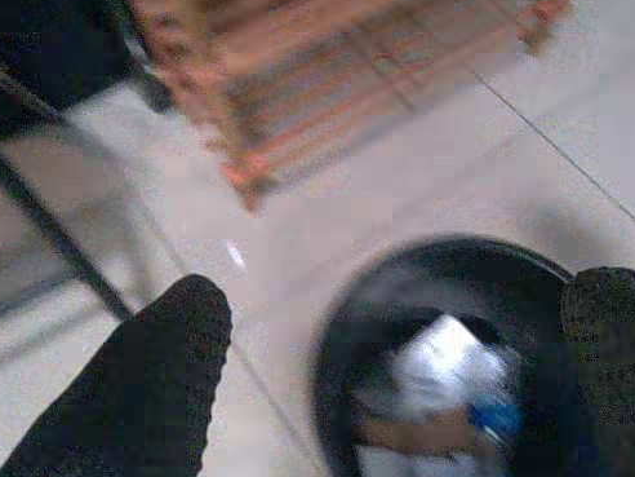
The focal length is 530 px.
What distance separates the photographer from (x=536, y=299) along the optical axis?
463 millimetres

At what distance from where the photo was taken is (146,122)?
824 mm

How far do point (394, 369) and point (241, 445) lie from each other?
0.200 m

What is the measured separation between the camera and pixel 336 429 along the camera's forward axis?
424mm

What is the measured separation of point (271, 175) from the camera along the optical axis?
2.505 feet

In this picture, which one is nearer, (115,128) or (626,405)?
(626,405)

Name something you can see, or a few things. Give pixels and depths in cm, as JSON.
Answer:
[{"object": "blue cap", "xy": [492, 413], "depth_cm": 55.0}]

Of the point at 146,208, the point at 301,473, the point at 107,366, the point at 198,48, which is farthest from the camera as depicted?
the point at 146,208

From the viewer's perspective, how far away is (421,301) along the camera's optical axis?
1.766 ft

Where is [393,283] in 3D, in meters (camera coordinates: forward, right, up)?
(0.481, 0.068, -0.043)

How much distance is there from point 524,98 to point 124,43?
0.581m

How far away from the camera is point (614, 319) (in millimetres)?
80

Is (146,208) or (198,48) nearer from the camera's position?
(198,48)

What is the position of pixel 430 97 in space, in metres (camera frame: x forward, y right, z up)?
(0.807, 0.171, 0.214)

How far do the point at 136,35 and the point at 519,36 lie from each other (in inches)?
22.04

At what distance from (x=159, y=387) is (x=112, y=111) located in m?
0.848

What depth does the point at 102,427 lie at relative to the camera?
0.062 meters

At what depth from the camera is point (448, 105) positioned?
0.800 m
